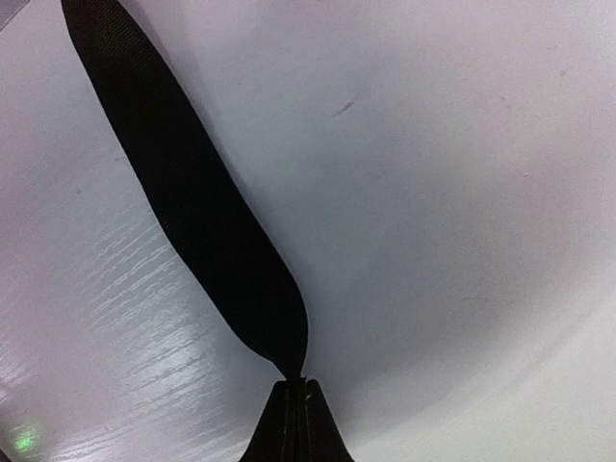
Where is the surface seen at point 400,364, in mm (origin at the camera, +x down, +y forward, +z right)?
(47, 101, 34)

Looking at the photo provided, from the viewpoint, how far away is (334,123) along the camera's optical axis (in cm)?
9.1

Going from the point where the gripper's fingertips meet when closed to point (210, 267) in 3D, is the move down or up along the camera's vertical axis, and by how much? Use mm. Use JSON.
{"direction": "up", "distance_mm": 40}

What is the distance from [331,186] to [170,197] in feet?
0.151

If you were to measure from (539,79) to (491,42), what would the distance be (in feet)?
0.081

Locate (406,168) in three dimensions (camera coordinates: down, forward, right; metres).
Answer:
(-0.017, 0.093, 0.032)

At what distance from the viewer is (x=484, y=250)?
0.098m

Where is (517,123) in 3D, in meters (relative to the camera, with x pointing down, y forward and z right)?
(-0.035, 0.094, 0.076)

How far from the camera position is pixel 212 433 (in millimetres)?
101

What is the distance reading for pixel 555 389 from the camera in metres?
0.108

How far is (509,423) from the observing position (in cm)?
10.8

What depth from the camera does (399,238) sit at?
0.096m

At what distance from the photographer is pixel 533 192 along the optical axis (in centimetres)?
9.7

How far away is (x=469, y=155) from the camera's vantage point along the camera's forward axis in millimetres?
94

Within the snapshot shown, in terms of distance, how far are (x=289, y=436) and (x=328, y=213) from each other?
0.061 m

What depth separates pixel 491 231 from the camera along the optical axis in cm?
9.7

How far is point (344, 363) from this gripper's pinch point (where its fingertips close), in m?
0.017

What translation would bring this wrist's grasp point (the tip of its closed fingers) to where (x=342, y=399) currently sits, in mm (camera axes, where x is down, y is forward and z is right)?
(8, 7, 14)

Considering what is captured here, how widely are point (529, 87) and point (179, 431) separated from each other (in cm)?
18.1

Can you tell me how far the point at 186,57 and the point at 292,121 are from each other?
3.9cm

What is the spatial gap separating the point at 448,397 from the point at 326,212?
0.085 meters

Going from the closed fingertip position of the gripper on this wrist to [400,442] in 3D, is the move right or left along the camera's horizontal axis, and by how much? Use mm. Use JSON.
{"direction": "right", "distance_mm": 39}
